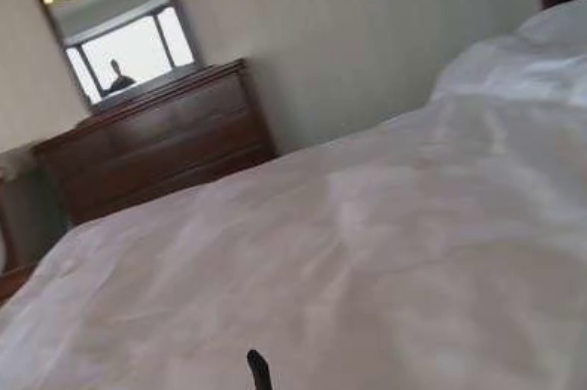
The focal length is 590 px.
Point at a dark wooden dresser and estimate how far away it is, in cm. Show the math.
Location: (197, 130)
Endpoints: (52, 180), (258, 106)
Size in pixels = √((258 − 52)² + (180 − 106)²) = 219 px
Physical size ≈ 112.5 cm
Distance = focal length × physical size ÷ size in pixels = 590 × 112.5 ÷ 219 = 303.1 cm
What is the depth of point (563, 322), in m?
0.421
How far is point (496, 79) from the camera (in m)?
1.136
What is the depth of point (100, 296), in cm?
87.5
